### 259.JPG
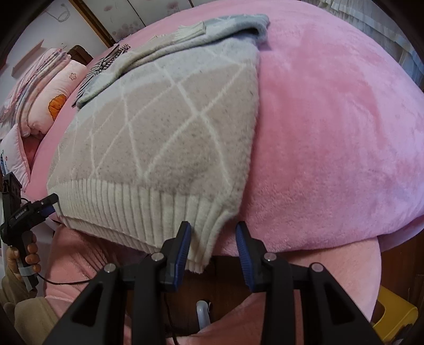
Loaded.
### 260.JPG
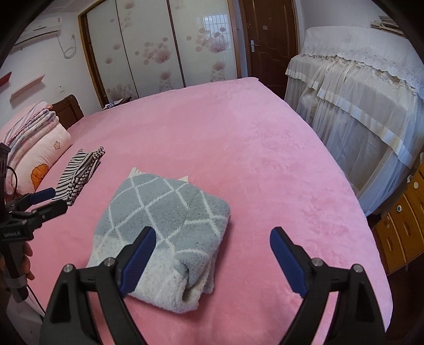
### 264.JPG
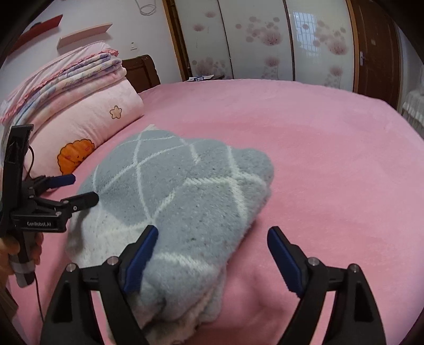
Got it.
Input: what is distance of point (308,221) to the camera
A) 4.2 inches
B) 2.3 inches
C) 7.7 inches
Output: C) 7.7 inches
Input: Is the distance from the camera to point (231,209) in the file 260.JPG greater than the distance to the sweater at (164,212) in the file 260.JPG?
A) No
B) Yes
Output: B) Yes
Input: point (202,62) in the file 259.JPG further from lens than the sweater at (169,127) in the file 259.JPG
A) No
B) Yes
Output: B) Yes
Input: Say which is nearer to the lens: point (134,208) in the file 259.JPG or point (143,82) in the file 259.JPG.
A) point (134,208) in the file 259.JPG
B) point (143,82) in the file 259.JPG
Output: A) point (134,208) in the file 259.JPG
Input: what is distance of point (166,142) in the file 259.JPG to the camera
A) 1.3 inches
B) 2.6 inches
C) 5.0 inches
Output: C) 5.0 inches
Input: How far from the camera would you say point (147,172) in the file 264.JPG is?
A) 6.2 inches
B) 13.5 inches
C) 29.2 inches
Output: A) 6.2 inches
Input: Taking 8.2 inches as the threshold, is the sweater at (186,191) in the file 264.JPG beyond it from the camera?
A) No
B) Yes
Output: A) No
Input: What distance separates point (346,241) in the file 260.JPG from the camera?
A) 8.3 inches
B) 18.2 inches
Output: A) 8.3 inches
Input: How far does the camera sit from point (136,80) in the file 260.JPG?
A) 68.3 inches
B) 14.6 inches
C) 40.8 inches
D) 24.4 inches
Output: A) 68.3 inches
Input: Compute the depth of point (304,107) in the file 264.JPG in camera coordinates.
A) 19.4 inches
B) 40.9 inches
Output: A) 19.4 inches
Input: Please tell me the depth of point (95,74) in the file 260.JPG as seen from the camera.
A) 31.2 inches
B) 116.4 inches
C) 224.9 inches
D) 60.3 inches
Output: D) 60.3 inches
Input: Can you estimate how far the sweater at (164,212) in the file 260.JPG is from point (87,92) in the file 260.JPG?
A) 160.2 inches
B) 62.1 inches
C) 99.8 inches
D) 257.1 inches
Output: C) 99.8 inches
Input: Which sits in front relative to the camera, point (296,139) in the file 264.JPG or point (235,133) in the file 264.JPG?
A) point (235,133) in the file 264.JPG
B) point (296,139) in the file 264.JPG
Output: B) point (296,139) in the file 264.JPG
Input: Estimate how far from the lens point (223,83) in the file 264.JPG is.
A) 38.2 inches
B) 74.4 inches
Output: A) 38.2 inches
